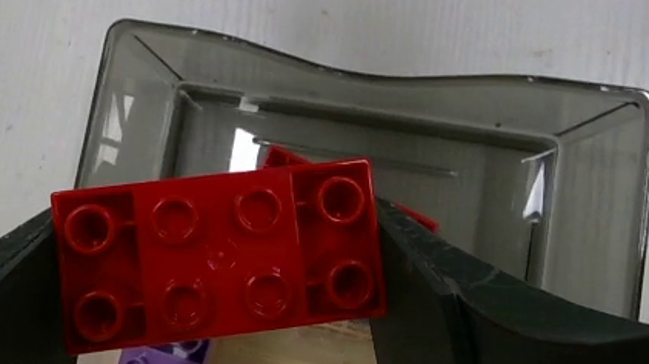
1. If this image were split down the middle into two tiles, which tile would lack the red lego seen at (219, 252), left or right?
right
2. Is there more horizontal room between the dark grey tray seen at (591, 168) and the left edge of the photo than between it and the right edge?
yes
